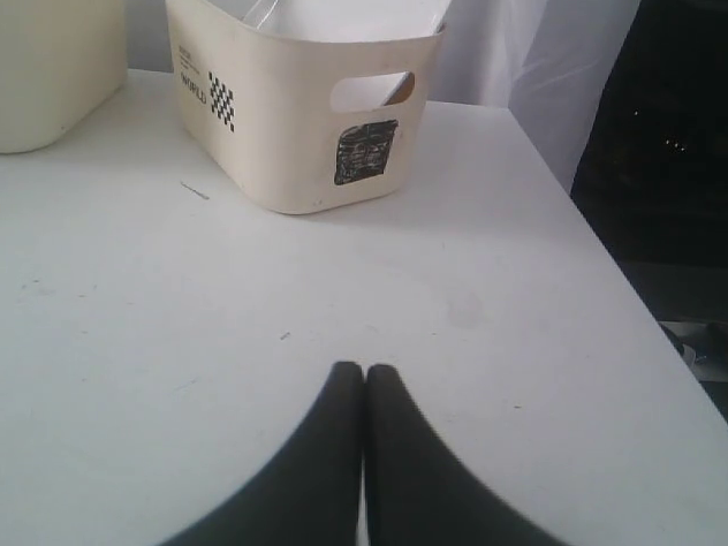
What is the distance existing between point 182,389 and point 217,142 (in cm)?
24.9

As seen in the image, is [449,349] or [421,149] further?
[421,149]

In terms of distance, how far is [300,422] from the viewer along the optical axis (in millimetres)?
313

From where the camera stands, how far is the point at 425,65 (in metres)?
0.434

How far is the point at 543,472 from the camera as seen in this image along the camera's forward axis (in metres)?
0.313

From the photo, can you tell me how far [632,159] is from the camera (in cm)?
106.3

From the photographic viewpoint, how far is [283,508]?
6.9cm

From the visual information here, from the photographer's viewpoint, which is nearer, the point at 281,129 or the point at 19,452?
the point at 19,452

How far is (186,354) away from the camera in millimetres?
341

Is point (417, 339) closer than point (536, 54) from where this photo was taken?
Yes

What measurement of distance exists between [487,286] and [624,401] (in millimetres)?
125

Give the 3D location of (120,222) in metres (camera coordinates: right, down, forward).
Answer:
(-0.190, -0.039, 0.444)

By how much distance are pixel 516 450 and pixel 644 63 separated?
0.904 metres

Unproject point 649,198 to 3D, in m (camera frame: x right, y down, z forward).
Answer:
(0.552, -0.144, 1.103)

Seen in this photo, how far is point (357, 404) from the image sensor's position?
0.316 ft

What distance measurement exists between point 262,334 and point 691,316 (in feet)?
1.637

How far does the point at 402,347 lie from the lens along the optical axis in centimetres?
36.8

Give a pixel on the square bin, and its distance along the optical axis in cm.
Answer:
(296, 124), 41.0 cm
